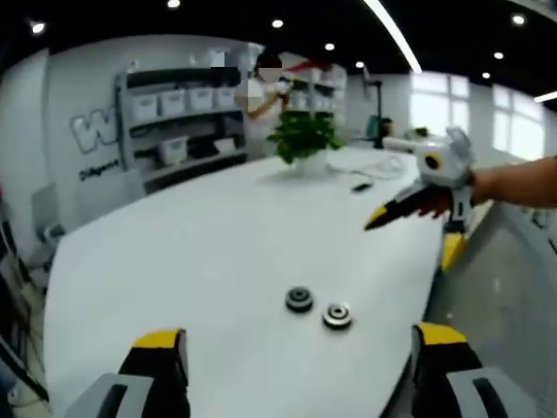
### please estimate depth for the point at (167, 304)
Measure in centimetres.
32.7 centimetres.

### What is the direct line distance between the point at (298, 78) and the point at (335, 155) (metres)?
2.419 metres.

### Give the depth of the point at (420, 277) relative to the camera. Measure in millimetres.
331 millimetres.

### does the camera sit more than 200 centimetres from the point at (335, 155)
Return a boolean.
False

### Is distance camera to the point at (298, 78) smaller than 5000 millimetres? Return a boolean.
True

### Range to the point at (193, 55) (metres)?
1.845 metres.

